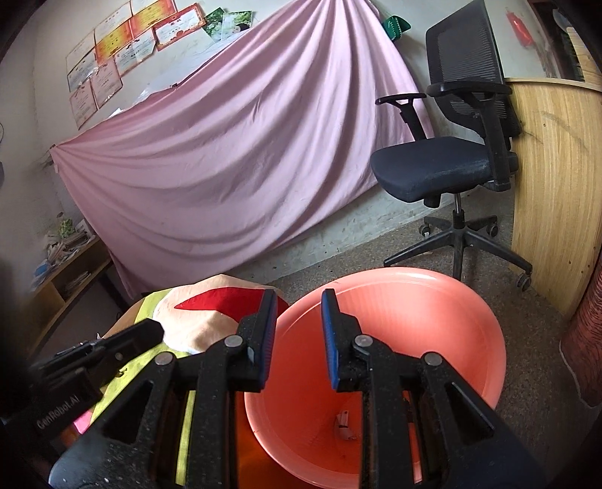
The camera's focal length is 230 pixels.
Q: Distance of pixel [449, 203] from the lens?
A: About 1129 millimetres
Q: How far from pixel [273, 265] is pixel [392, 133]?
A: About 945 millimetres
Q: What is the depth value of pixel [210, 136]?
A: About 925 millimetres
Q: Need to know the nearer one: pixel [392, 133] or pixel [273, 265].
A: Pixel [392, 133]
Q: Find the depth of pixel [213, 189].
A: About 1007 millimetres
